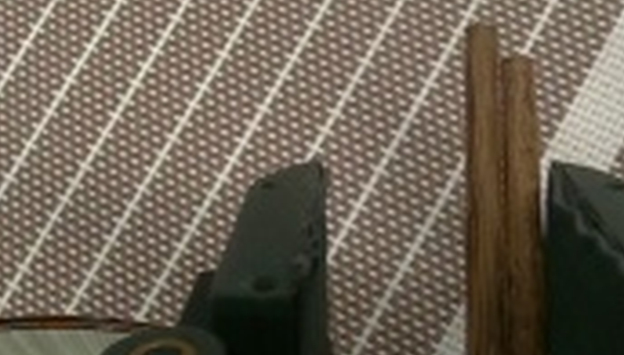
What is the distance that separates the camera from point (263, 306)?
0.238ft

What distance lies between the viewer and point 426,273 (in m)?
0.14

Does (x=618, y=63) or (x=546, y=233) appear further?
(x=618, y=63)

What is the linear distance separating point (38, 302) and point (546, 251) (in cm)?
10.1

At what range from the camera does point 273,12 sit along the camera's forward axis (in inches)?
6.13

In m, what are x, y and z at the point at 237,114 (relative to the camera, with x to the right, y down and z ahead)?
(-0.014, -0.012, 0.153)

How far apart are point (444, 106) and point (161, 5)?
6.1cm

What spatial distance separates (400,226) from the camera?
14.3cm

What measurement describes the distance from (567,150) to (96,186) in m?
0.09

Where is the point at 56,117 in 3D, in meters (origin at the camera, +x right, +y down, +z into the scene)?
(-0.051, -0.012, 0.161)

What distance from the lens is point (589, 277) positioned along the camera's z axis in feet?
0.26

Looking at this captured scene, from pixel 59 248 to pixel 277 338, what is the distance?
94 millimetres

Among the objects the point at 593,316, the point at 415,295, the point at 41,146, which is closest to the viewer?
the point at 593,316

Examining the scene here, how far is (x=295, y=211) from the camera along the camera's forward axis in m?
0.09

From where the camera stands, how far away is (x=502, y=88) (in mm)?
108

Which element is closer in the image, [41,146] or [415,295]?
[415,295]

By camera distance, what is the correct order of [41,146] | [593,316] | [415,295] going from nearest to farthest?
[593,316]
[415,295]
[41,146]

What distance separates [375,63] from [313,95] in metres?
0.01

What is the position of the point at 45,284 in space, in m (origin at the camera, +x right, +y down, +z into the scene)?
(-0.051, 0.020, 0.154)

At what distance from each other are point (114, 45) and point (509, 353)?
0.10 meters

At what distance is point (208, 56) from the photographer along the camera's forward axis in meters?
0.16

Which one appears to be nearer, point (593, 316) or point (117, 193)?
point (593, 316)

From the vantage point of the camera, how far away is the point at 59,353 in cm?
12.1
